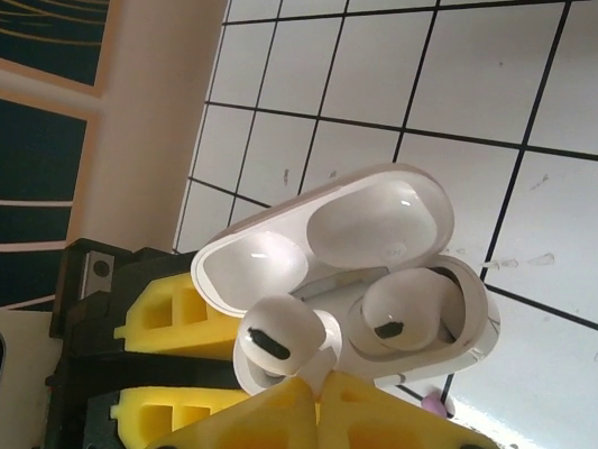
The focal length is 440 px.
Question: What depth would a depth sensor at the camera report for the surface at [281, 237]?
Answer: The depth is 9.4 cm.

Question: what depth is the surface at [303, 125] at
Answer: The depth is 45.3 cm.

Question: How far back from the lens is the surface at [35, 146]?
Answer: Close to 53.2 cm.

Question: Can you tell me whether the surface at [63, 246] or the surface at [463, 131] is closer to the camera?
Answer: It's the surface at [463, 131].

